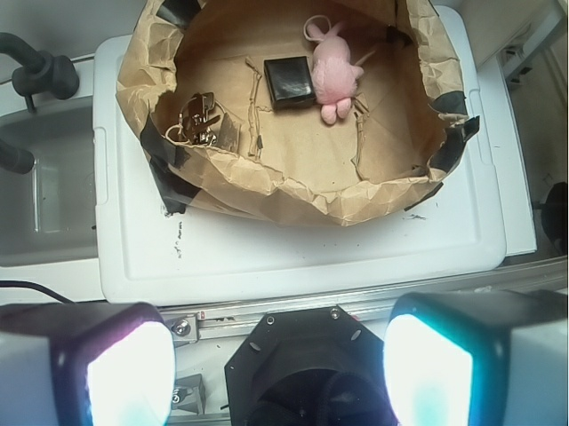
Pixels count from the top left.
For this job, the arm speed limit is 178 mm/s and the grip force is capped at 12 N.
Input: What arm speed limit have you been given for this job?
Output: My arm speed limit for this job is 178 mm/s.
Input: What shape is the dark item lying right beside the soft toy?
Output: It is roughly square with slightly rounded corners.
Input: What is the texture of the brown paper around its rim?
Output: Crumpled and creased
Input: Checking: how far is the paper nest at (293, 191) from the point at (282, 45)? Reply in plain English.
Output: 20.1 centimeters
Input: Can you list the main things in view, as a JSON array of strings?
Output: ["brown paper bag", "pink plush toy", "black square object", "shiny metallic clip-like object", "white plastic lid", "grey sink", "dark faucet"]
